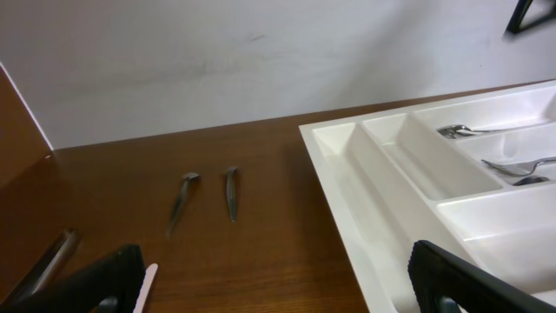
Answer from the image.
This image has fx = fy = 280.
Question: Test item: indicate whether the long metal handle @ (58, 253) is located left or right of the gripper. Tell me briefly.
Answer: Left, judging by the image.

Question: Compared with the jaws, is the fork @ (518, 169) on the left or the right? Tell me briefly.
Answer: The fork @ (518, 169)? right.

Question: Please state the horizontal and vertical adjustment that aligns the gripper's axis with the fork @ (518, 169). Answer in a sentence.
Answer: It's 306 millimeters right and 99 millimeters down in the gripper's frame.

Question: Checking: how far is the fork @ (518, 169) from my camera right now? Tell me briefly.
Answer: About 357 millimeters from the camera.

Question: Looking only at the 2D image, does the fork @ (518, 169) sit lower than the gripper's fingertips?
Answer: No.

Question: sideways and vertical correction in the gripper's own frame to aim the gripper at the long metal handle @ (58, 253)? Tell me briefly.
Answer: The gripper should go 271 millimeters left and 186 millimeters down.

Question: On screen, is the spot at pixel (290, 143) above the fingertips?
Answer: Yes.

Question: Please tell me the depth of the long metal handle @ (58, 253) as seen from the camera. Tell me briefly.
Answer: Somewhere near 344 millimeters.

